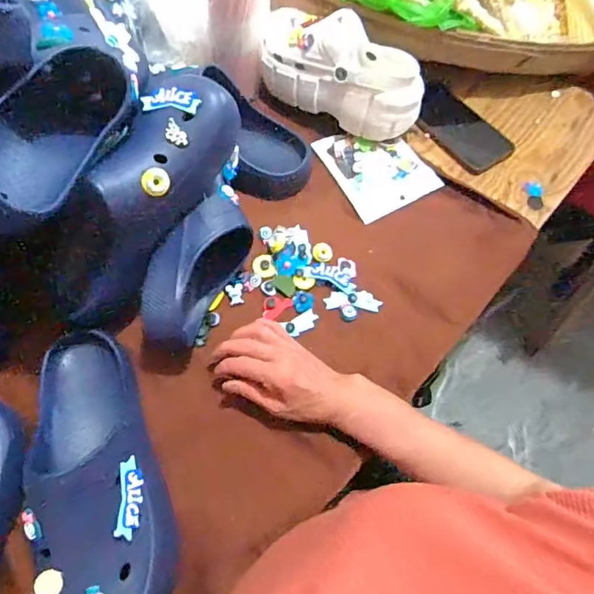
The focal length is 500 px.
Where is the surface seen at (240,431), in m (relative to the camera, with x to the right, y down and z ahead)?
(-0.059, 0.140, 0.519)

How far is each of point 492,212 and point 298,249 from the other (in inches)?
9.86

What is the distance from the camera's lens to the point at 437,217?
25.00 inches

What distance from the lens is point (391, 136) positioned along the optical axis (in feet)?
2.088

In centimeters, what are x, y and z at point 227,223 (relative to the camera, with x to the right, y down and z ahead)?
(-7.4, -7.8, 51.6)

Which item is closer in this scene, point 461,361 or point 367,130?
point 367,130

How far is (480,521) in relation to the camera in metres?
0.300

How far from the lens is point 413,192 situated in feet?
2.079

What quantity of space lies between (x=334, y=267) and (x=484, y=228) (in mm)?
202

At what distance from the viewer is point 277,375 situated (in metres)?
0.472

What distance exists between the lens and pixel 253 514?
495 millimetres

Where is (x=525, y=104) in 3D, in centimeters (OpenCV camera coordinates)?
(32.7, -27.6, 72.3)

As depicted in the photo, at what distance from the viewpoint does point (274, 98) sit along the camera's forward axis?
0.699 metres

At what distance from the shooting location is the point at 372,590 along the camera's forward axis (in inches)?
11.31

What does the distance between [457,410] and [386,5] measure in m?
0.873

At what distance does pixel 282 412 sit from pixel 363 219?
0.885 feet

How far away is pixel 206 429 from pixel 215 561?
0.121m

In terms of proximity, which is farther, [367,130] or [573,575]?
[367,130]

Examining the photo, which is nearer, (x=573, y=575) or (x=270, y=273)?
(x=573, y=575)

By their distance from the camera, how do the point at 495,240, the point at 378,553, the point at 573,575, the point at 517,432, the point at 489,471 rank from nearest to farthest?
1. the point at 573,575
2. the point at 378,553
3. the point at 489,471
4. the point at 495,240
5. the point at 517,432

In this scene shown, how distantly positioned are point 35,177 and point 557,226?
1079 mm

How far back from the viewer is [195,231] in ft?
1.655

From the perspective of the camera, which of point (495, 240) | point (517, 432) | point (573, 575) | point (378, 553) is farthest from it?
point (517, 432)
